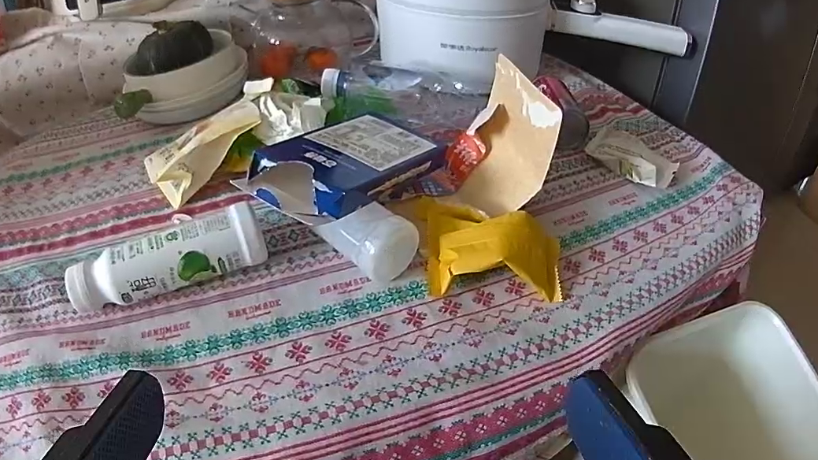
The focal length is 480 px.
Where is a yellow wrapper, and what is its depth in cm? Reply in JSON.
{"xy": [486, 249], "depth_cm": 34.0}
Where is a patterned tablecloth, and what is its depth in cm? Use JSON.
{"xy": [265, 375], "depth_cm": 30.8}
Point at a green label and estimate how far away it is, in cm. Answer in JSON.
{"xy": [163, 257], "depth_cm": 33.2}
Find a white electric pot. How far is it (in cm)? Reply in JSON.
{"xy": [462, 5], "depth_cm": 47.4}
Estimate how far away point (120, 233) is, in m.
0.410
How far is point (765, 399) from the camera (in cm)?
38.4
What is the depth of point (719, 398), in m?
0.446
